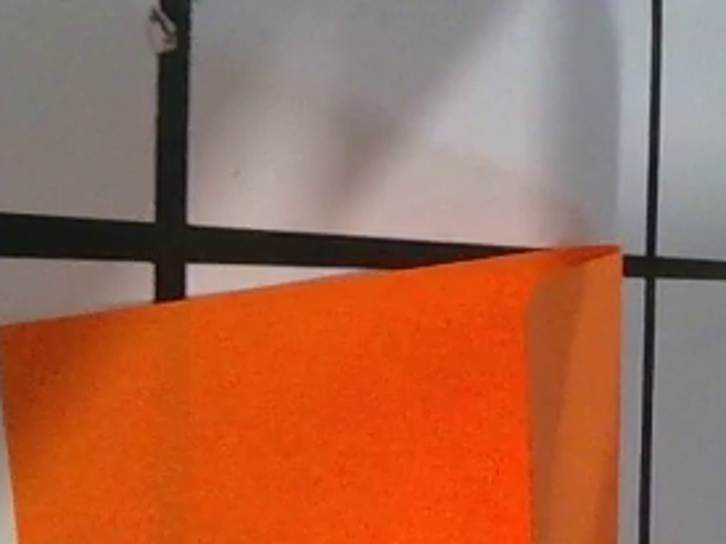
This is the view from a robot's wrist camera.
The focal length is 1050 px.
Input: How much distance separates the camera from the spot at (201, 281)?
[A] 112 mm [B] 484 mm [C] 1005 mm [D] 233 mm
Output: A
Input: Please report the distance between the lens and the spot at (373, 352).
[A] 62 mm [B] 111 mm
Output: B
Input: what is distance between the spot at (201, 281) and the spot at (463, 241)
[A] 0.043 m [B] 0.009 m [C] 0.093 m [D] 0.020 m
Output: A
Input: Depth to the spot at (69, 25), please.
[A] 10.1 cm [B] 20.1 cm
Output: A
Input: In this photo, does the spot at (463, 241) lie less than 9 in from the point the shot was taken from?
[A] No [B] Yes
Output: B
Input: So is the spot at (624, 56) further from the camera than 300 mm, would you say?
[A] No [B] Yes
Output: A
